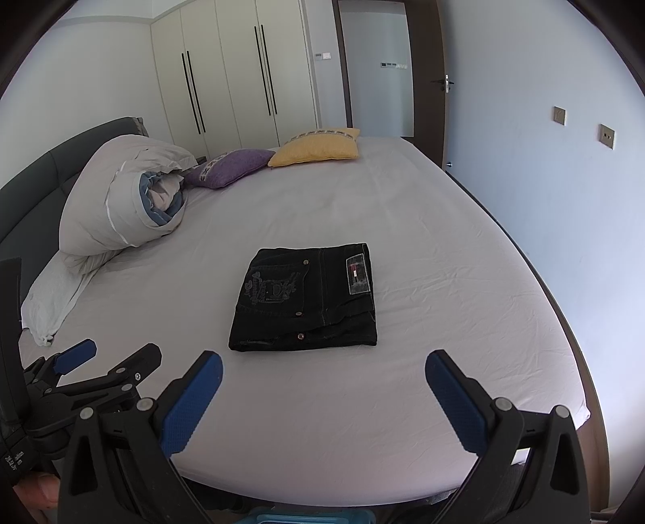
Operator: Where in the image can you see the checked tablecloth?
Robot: Not in this picture.
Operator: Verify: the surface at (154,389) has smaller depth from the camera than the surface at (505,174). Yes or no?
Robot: Yes.
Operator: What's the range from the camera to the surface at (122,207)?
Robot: 54 centimeters.
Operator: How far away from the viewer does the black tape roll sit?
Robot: Black tape roll not visible.
